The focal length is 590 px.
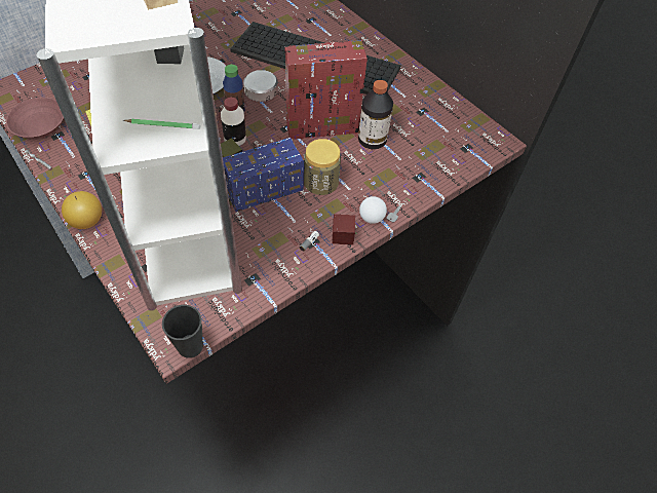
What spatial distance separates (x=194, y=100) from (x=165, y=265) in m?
0.404

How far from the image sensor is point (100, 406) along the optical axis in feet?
6.423

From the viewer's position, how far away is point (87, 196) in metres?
1.200

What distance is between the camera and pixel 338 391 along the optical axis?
202.9 centimetres

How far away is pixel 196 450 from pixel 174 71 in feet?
4.445

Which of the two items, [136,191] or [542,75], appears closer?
[136,191]

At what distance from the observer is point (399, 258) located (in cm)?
221.9

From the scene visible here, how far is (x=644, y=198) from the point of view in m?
2.571

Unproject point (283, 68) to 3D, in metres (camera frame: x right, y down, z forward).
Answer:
(-0.117, -0.464, 1.545)

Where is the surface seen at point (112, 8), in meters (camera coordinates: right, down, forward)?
(-0.260, -0.286, 0.701)

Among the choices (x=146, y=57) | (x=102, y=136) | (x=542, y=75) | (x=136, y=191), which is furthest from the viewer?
(x=542, y=75)

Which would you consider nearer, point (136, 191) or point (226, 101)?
point (136, 191)

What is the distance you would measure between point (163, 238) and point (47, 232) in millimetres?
1605

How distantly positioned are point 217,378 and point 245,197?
981 millimetres

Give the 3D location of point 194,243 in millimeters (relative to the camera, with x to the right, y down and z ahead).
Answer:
(-276, -5, 1211)

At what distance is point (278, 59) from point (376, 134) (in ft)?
1.249

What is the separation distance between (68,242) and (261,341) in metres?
0.765

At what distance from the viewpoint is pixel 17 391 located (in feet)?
6.464

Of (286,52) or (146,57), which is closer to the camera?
(146,57)

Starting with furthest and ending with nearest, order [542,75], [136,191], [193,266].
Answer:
[542,75], [193,266], [136,191]

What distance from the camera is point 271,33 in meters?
1.602

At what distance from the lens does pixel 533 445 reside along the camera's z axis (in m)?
1.963

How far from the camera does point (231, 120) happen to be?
132.1 centimetres
